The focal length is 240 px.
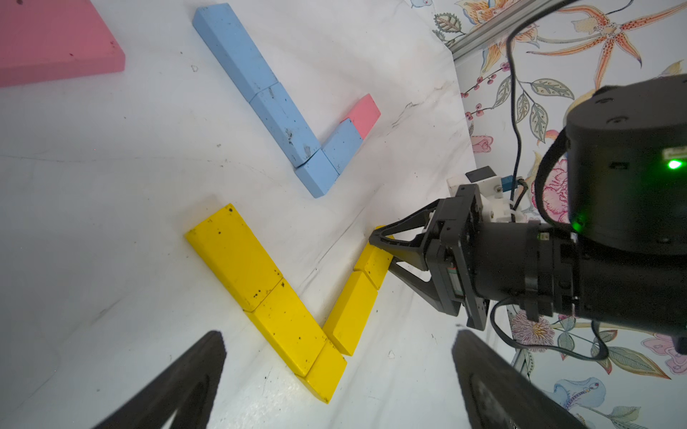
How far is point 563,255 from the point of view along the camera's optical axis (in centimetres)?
14.0

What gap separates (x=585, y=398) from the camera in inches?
20.53

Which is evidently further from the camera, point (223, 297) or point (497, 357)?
point (223, 297)

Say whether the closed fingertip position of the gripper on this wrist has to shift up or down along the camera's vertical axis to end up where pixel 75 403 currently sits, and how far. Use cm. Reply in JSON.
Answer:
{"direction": "down", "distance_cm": 3.0}

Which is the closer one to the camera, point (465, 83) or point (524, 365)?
point (524, 365)

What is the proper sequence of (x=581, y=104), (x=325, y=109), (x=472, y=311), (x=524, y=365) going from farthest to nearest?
(x=524, y=365), (x=325, y=109), (x=472, y=311), (x=581, y=104)

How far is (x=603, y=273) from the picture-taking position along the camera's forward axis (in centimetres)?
12.1

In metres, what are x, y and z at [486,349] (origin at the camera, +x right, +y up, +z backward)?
(0.049, -0.044, -0.081)

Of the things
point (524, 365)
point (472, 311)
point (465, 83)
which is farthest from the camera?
point (465, 83)

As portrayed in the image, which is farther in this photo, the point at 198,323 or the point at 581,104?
the point at 198,323

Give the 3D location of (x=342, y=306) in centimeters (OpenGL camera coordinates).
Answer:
(0.1, -7.8, -20.5)

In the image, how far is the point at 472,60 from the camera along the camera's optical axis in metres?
0.669

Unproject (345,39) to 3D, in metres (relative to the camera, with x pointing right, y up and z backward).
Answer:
(0.006, 0.199, -0.302)

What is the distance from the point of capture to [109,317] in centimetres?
11.8

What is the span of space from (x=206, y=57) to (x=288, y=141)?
79 millimetres

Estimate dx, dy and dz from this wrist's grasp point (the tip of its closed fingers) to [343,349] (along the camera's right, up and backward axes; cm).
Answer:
(0.2, -5.6, -10.1)

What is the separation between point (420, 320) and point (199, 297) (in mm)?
259

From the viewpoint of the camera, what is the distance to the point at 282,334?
162 millimetres

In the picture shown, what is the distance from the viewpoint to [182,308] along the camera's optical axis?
0.139 meters

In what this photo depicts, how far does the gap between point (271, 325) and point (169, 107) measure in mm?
146

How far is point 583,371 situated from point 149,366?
0.785 metres

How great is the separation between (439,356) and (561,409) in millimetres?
306

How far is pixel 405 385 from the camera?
0.859ft

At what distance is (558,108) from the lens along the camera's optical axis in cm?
54.4

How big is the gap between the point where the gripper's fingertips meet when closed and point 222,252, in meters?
0.091

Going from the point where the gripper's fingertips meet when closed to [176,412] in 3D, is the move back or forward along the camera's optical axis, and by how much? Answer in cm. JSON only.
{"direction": "back", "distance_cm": 2.4}

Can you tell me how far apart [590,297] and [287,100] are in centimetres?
22.9
